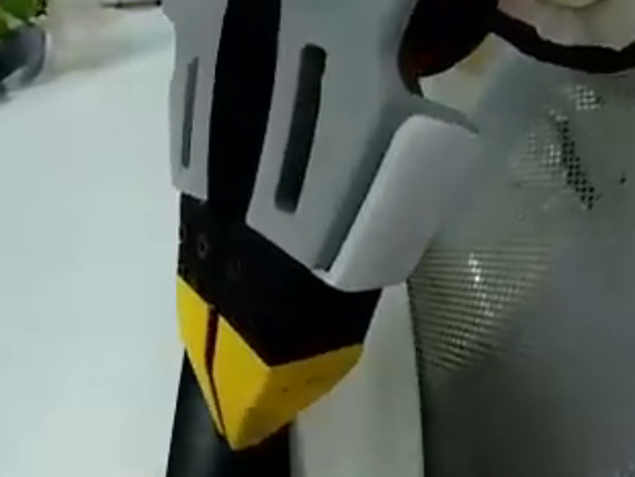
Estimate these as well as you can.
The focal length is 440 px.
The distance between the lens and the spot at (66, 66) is 537 mm.
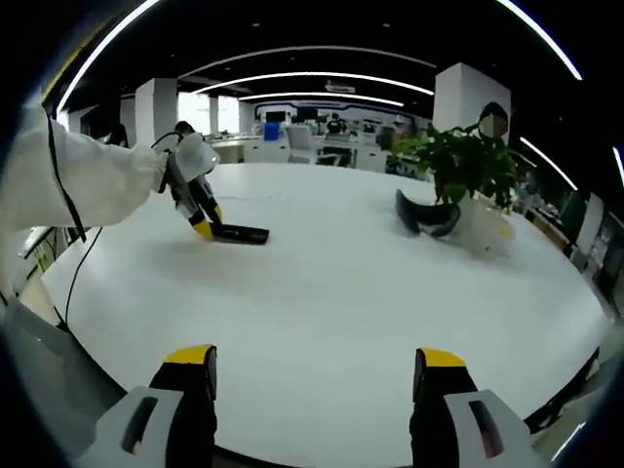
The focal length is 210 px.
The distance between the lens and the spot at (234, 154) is 2586 mm.
